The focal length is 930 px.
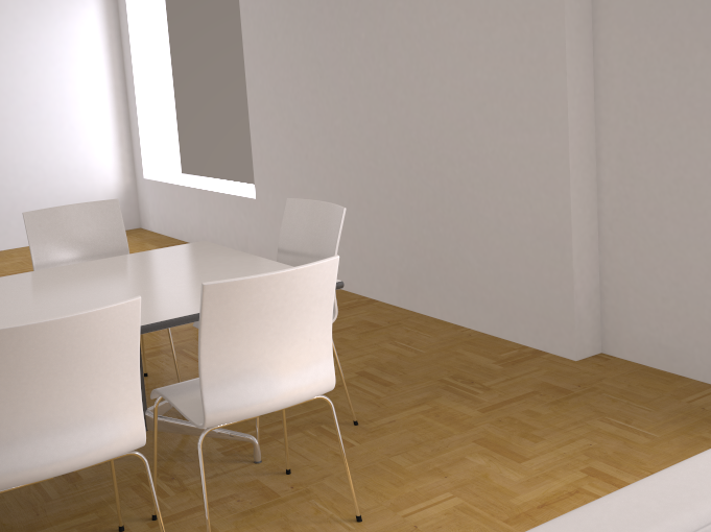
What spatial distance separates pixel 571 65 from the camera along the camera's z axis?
4300mm

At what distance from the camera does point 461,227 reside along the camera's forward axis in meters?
5.12

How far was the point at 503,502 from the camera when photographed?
128 inches

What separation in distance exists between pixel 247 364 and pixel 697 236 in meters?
2.25

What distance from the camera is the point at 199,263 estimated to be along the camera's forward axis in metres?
3.93

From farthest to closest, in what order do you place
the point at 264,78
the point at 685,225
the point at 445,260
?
the point at 264,78
the point at 445,260
the point at 685,225

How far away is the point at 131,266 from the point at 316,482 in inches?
48.7

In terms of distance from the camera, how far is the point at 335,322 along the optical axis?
18.1 ft

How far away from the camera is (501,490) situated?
3.33 meters

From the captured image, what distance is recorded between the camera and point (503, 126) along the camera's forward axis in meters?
4.70

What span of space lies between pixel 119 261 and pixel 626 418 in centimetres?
226

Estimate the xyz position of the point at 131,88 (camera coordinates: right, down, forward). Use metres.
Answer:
(-2.19, -1.73, 8.88)

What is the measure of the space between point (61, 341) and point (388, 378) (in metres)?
2.31

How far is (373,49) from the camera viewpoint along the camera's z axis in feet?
18.0

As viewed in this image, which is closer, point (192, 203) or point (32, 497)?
point (32, 497)

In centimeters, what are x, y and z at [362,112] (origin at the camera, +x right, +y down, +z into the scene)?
(5, -96, 571)

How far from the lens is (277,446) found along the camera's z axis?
12.5 feet

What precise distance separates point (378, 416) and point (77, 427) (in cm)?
173

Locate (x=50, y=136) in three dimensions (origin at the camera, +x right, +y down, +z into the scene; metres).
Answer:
(-2.89, -1.23, 8.64)

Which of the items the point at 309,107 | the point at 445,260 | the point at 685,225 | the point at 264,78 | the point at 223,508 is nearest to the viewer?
the point at 223,508

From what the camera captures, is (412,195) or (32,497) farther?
(412,195)

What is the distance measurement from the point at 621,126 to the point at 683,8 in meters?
0.62

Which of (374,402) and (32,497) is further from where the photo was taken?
(374,402)
